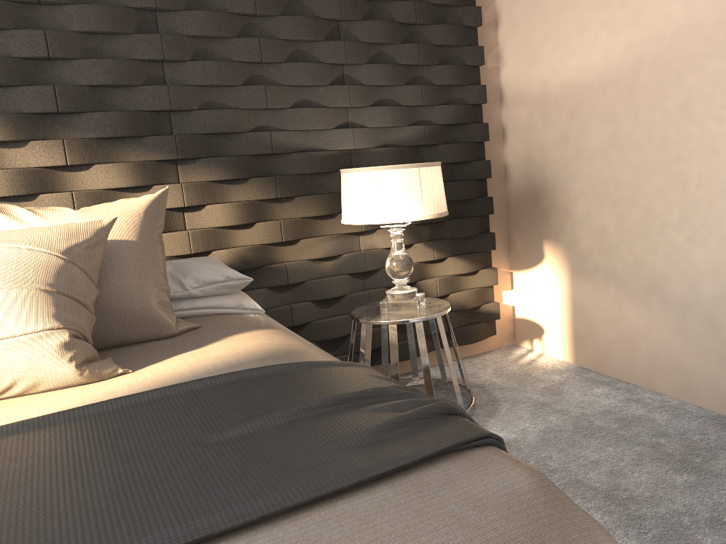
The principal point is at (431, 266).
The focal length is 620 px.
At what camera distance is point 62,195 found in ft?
7.82

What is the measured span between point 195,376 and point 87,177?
4.36 ft

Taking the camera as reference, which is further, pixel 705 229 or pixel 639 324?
pixel 639 324

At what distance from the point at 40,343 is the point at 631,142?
2.33 metres

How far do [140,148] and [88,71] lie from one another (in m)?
0.33

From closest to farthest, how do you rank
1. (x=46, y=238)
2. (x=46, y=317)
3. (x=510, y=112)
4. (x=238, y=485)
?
(x=238, y=485) < (x=46, y=317) < (x=46, y=238) < (x=510, y=112)

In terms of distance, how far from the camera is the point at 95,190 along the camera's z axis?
245 centimetres

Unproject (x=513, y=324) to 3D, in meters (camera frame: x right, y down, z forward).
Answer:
(0.49, 0.35, 3.71)

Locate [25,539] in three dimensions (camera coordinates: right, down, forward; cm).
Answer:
(-56, 38, 86)

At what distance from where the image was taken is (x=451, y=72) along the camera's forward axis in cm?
321

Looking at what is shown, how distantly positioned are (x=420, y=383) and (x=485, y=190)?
3.65 ft

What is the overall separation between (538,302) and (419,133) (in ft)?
3.74

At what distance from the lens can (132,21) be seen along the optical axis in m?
2.46

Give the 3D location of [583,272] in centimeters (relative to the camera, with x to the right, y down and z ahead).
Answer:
(76, 3, 313)

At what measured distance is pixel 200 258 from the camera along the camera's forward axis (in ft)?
7.87

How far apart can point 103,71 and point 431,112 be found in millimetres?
1501

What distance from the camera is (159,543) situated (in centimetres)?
85

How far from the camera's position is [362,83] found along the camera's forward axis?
3.00 m

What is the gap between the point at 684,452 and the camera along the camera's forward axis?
7.38 ft

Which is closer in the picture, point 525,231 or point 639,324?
point 639,324

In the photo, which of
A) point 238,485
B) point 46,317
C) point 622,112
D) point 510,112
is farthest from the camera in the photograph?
point 510,112

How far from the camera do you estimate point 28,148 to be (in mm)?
2331

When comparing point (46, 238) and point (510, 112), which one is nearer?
point (46, 238)
